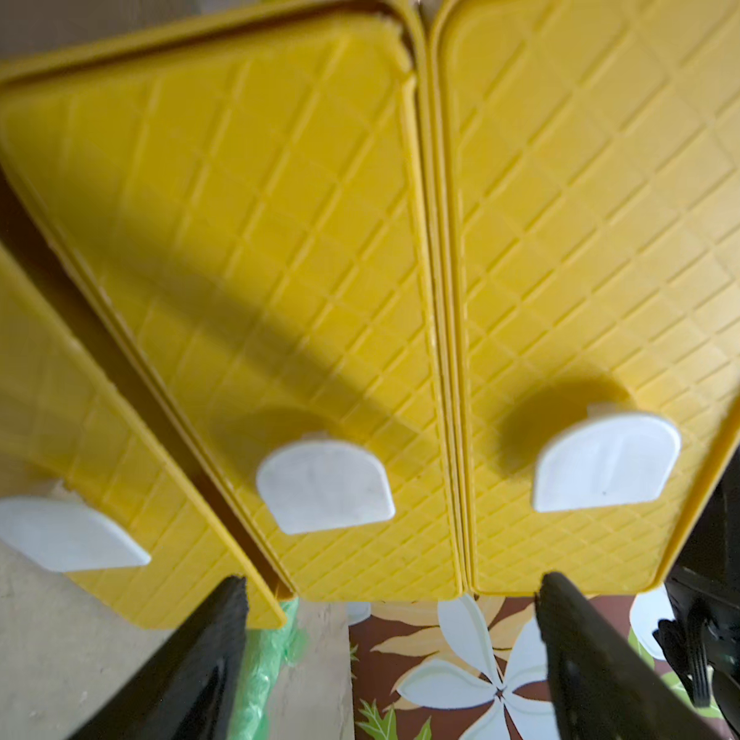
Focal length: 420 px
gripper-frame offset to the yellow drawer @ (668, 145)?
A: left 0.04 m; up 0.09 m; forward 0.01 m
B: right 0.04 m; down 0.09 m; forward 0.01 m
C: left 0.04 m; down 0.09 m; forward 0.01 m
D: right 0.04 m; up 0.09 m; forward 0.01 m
D: right 0.04 m; up 0.09 m; forward 0.01 m

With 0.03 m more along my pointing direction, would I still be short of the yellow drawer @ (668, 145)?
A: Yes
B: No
B: No

